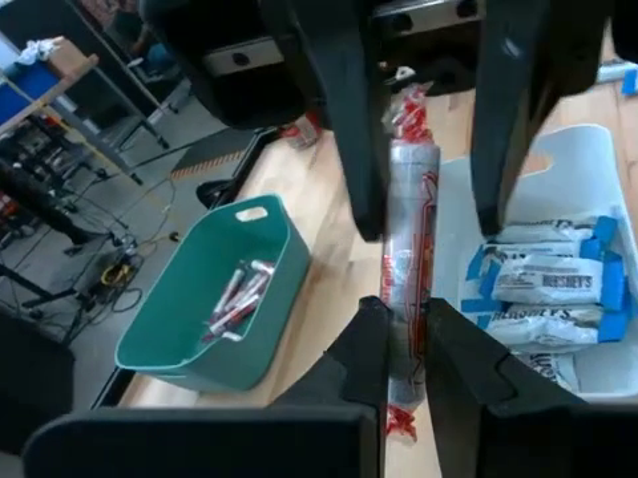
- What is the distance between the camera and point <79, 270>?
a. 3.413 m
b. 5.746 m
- a. 3.413 m
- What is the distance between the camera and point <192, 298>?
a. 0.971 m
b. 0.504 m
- b. 0.504 m
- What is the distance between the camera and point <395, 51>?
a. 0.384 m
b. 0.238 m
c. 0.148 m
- c. 0.148 m
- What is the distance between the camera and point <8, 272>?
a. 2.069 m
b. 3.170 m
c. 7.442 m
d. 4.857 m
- b. 3.170 m
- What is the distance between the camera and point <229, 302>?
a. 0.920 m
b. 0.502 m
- b. 0.502 m
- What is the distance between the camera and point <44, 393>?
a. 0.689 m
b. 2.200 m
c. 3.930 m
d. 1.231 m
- b. 2.200 m
